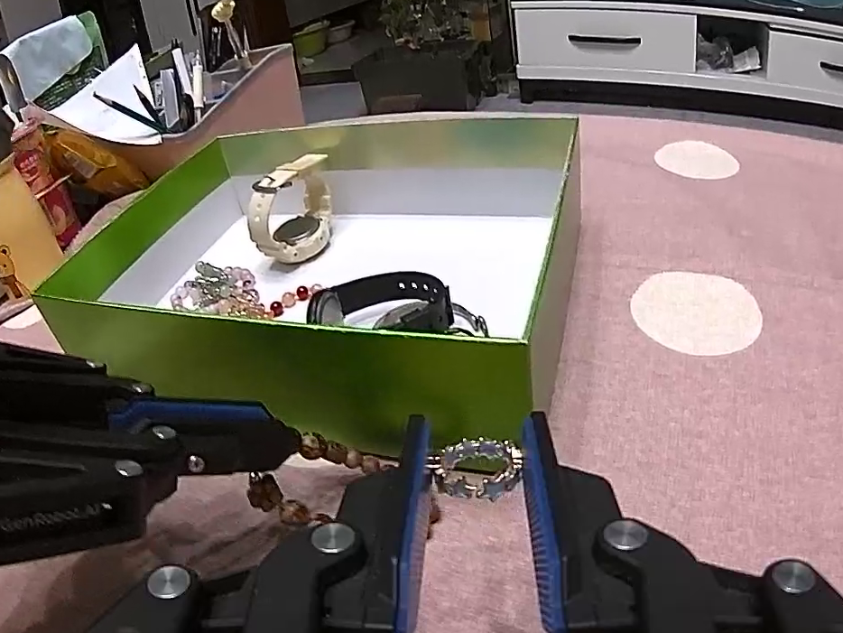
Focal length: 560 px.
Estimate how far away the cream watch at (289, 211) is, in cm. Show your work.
Real size: about 6.6 cm
Edges: (289, 163), (289, 265)
Apparent size = 265 - 163 = 102 px
Distance from the camera = focal length * real size / apparent size = 560 * 6.6 / 102 = 36.2 cm
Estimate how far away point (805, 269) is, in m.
0.300
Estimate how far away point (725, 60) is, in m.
1.589
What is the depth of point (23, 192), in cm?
34.9
